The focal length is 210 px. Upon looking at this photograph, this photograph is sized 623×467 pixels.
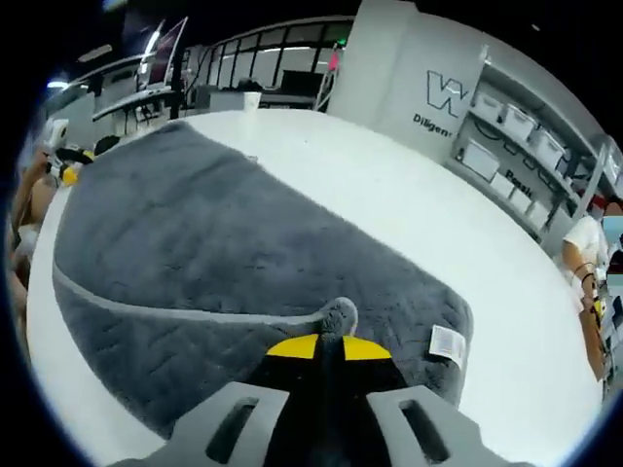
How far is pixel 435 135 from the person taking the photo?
192.8 centimetres

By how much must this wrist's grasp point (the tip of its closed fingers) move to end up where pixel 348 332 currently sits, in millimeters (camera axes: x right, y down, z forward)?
(6, 4, 0)

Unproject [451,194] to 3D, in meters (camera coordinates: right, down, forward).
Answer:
(0.341, -0.129, 0.463)

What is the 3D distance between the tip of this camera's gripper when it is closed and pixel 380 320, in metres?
0.035

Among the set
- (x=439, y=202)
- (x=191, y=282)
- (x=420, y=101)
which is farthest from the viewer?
(x=420, y=101)

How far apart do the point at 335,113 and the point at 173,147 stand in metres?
2.591

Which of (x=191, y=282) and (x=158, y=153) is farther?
(x=158, y=153)

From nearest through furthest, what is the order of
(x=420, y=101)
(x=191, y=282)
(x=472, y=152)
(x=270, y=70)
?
1. (x=191, y=282)
2. (x=472, y=152)
3. (x=420, y=101)
4. (x=270, y=70)

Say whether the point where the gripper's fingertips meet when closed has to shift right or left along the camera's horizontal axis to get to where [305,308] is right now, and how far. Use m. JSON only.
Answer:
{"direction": "left", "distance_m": 0.024}

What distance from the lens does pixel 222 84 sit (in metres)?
3.973

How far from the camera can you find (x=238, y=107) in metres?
1.831

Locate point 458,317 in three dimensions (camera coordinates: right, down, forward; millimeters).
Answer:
(129, 71, 155)

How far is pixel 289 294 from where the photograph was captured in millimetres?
144

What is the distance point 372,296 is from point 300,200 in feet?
0.454

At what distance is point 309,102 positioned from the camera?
225.7 centimetres

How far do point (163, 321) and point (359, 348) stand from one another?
0.125 m

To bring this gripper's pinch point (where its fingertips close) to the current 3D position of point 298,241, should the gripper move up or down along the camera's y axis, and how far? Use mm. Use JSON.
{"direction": "up", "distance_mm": 56}

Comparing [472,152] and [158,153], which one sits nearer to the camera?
[158,153]

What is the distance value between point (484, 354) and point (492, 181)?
6.816 feet

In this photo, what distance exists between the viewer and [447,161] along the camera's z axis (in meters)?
1.575

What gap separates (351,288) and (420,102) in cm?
262.8

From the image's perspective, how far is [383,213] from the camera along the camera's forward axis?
274 mm

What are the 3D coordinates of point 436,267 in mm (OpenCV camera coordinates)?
(134, 29, 217)

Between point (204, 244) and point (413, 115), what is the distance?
8.685 feet

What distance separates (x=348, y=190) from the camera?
11.78 inches

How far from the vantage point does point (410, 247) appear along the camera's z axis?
230mm
